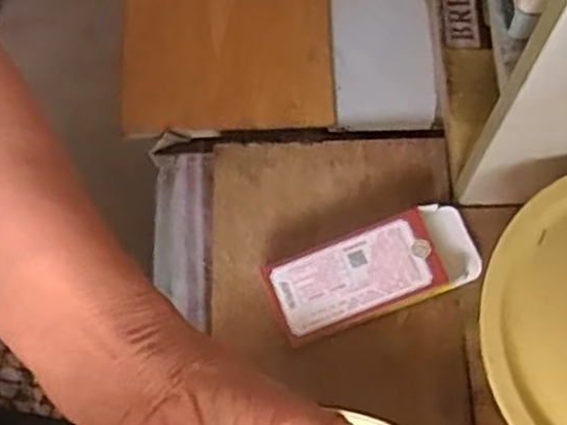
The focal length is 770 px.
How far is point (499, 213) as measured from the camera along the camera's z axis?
1.839 ft

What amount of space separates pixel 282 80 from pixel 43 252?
0.36m

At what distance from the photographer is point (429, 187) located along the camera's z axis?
1.860 ft

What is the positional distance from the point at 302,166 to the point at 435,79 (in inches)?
5.15

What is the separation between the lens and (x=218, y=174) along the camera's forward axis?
0.58 metres

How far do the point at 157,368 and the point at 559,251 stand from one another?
0.28 metres

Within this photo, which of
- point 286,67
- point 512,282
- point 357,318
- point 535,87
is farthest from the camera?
point 286,67

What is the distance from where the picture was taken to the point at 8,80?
0.30 metres

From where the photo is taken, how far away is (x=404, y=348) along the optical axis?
0.54 meters

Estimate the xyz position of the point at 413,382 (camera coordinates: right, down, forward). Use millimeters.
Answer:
(91, 119, 534)

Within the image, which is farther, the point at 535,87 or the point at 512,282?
the point at 512,282

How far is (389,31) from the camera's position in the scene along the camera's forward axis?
63.6 cm

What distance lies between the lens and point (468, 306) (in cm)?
53.9

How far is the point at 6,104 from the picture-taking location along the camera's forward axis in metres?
0.29

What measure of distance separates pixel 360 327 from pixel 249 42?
9.83 inches

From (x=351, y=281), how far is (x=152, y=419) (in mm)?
283

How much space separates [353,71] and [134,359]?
0.42m

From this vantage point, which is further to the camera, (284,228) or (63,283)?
(284,228)

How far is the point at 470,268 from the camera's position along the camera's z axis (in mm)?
537

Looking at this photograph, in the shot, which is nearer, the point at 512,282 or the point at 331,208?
the point at 512,282

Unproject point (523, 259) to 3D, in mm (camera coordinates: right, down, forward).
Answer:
(144, 28, 457)

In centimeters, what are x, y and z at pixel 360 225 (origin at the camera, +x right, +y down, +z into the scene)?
(5.7, 1.0, 56.5)

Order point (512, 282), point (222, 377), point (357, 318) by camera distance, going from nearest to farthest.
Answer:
point (222, 377), point (512, 282), point (357, 318)
